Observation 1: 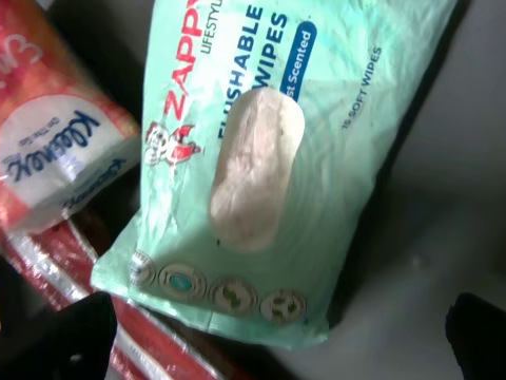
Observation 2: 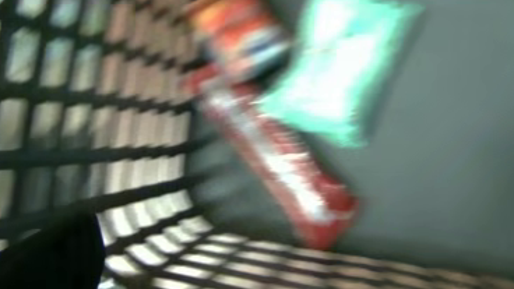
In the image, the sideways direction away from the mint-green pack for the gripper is left.
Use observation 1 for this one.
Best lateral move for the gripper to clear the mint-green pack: left.
